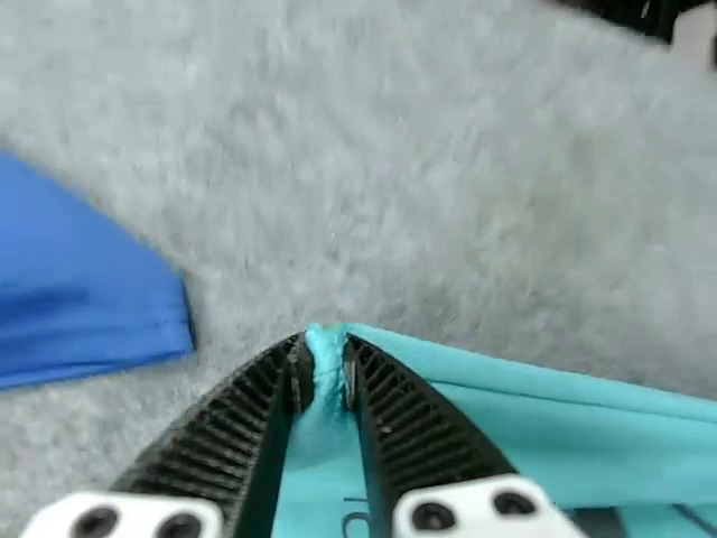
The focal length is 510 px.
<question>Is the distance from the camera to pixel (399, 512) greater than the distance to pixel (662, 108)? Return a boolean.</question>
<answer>false</answer>
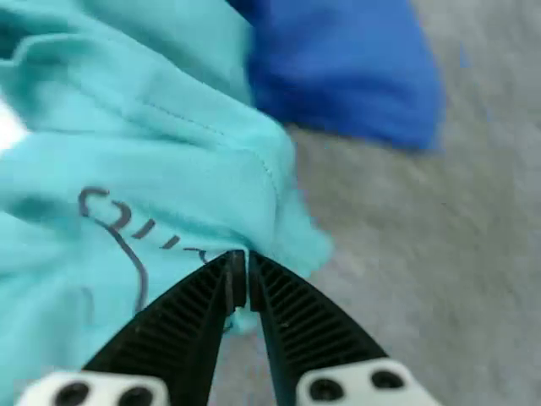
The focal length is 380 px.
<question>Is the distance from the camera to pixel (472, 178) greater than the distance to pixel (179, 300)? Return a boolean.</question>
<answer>true</answer>
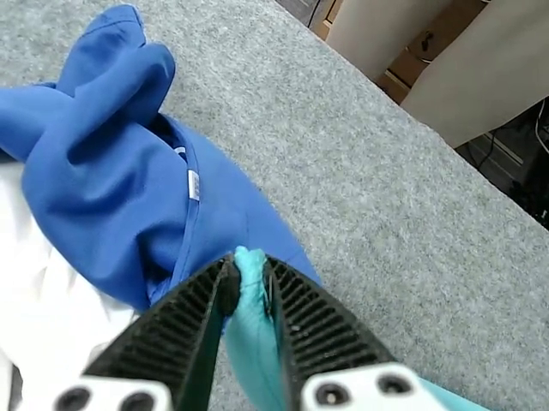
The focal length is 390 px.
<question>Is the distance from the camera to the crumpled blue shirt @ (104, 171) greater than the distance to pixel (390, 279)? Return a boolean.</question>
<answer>false</answer>
